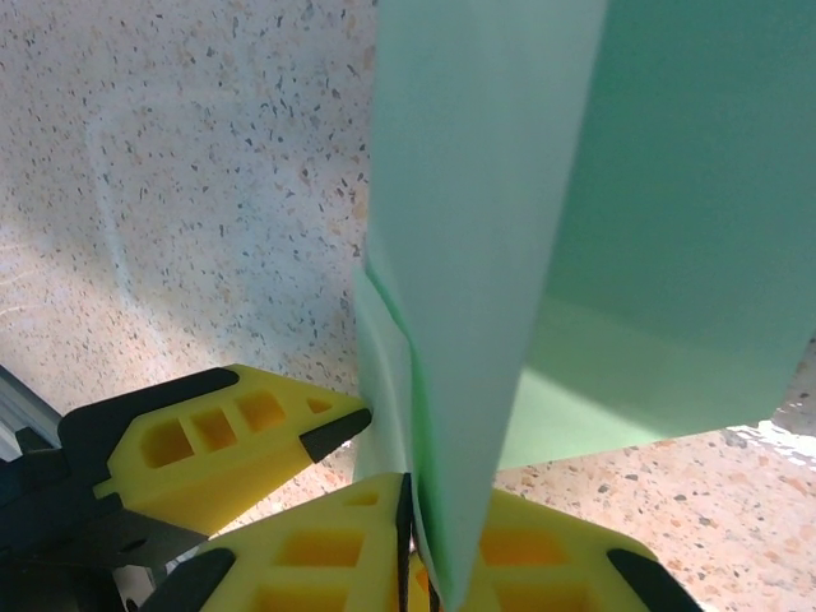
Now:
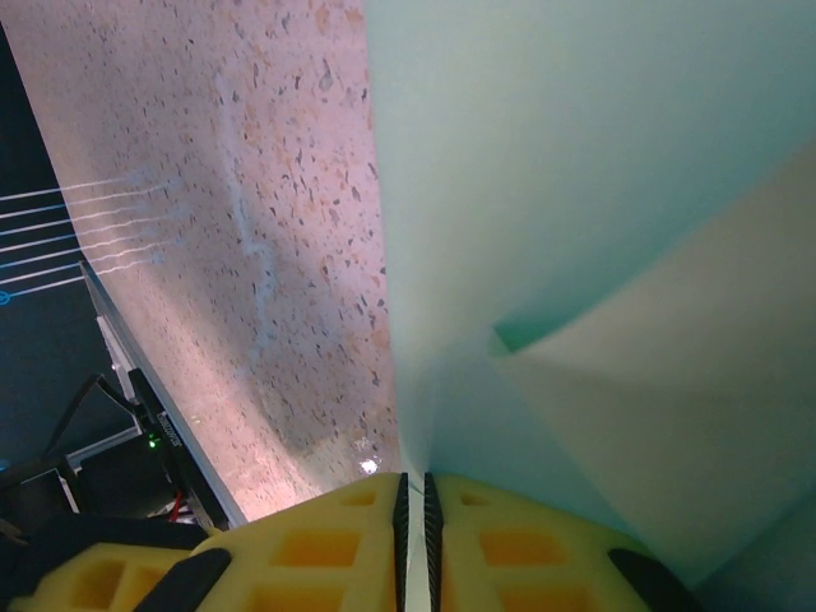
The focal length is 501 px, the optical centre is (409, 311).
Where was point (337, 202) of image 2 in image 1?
[317, 107]
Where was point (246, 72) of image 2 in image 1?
[224, 27]
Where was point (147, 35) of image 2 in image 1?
[98, 24]
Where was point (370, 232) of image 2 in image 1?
[349, 120]
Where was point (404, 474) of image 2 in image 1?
on the gripper
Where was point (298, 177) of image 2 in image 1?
[278, 101]
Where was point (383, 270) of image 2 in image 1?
[361, 148]
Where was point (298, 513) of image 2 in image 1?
on the gripper
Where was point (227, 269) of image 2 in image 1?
[187, 226]
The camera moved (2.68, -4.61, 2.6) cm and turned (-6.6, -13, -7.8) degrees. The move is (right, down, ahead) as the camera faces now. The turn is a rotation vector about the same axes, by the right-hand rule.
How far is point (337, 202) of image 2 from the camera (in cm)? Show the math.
Same point in image 1: (317, 107)
Lens distortion: small
With the camera's turn undone = (317, 107) rotated by (6.6, 13, 7.8) degrees = (463, 35)
Shift in y = 35 - 202 = -167 px
Pixels from centre = 35 - 311 = -276 px
Depth = (focal length * move down - pixels from centre * move ahead) / shift = (501 * (-4.61) - (-276) * 2.6) / (-167) = (-2309.61 - (-717.6)) / (-167) = -1592.01 / (-167) = 9.5 cm
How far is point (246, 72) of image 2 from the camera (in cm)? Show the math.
Same point in image 1: (224, 27)
Lens distortion: small
With the camera's turn undone = (224, 27) rotated by (6.6, 13, 7.8) degrees = (380, -54)
Shift in x = 380 - 246 = 134 px
Pixels from centre = 380 - 409 = -29 px
Depth = (focal length * move right - pixels from centre * move ahead) / shift = (501 * 2.68 - (-29) * 2.6) / 134 = (1342.68 - (-75.4)) / 134 = 1418.08 / 134 = 10.6 cm
